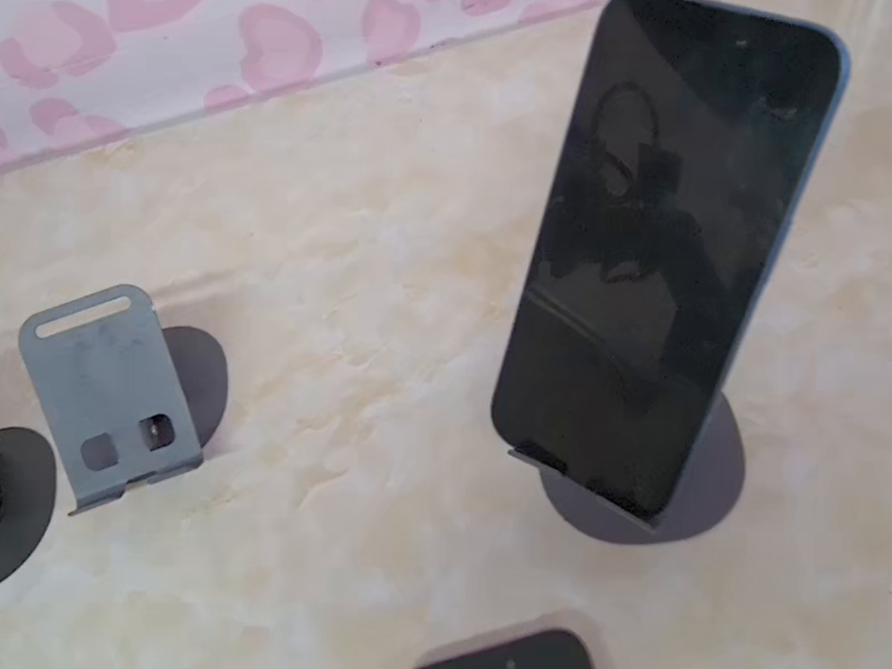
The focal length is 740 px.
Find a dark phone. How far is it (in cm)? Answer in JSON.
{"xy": [712, 85], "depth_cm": 20.9}
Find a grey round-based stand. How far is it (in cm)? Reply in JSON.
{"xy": [712, 481], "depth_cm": 29.6}
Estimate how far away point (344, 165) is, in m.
0.444
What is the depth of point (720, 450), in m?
0.302
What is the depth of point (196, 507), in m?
0.334
